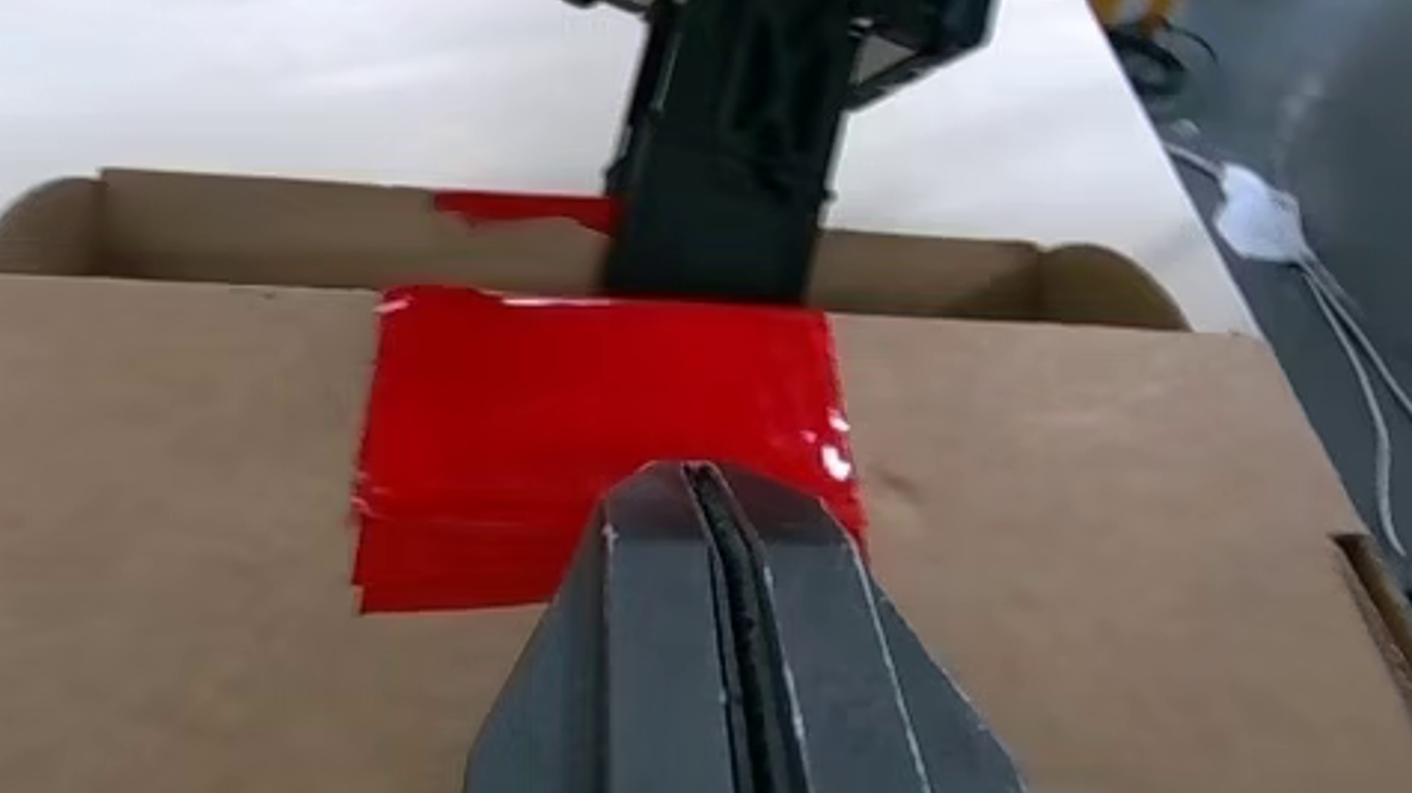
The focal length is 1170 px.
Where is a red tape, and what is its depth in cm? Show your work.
Position in the image: (512, 411)
Edges: (361, 449), (848, 449)
Size in pixels = 848 - 361 = 487 px
Physical size ≈ 4.6 cm
Depth = focal length × physical size / size in pixels = 1170 × 4.6 / 487 = 11.1 cm
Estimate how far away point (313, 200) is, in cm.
13.2
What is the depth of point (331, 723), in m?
0.09
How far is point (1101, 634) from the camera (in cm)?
10.2
